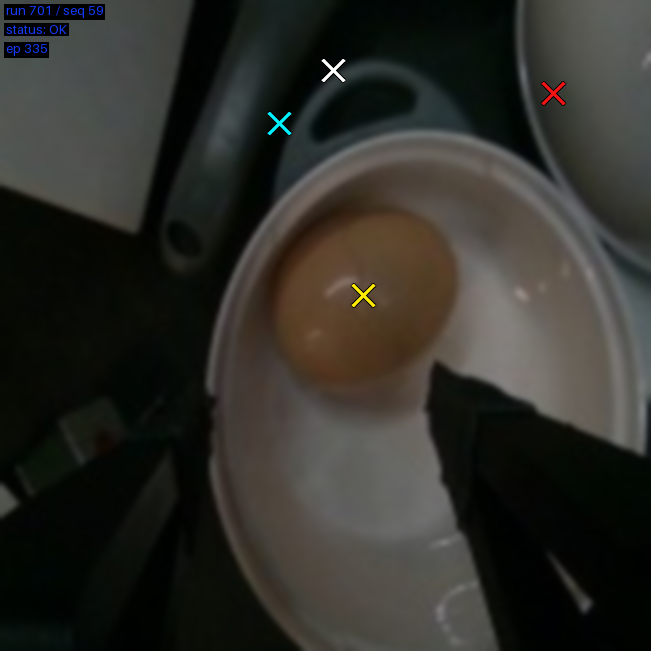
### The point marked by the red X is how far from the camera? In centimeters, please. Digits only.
17.8

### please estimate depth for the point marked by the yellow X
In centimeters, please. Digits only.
18.1

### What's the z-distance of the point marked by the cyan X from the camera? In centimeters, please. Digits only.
20.3

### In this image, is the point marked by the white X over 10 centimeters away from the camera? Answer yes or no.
yes

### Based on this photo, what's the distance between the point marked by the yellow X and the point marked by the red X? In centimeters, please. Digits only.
7.0

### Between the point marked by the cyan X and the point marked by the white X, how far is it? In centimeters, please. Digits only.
2.3

